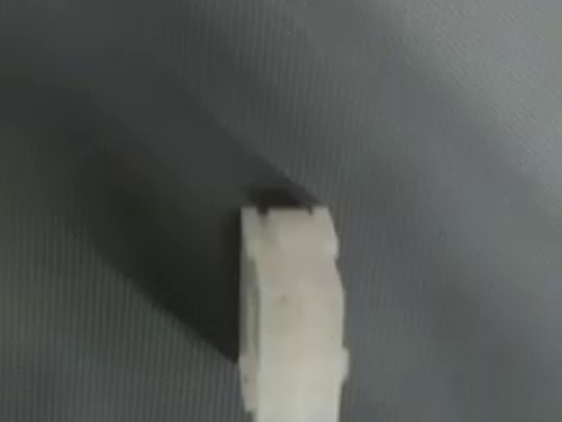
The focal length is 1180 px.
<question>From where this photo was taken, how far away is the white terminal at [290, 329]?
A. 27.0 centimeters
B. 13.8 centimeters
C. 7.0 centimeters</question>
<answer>B</answer>
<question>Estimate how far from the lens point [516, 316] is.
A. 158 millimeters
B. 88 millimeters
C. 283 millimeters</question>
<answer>A</answer>
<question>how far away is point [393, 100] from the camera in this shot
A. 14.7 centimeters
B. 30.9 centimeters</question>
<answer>A</answer>
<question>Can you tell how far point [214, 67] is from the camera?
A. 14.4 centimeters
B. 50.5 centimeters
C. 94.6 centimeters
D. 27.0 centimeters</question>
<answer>A</answer>
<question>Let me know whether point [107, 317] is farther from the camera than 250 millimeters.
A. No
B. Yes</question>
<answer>A</answer>
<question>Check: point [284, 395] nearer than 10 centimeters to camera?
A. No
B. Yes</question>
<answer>A</answer>
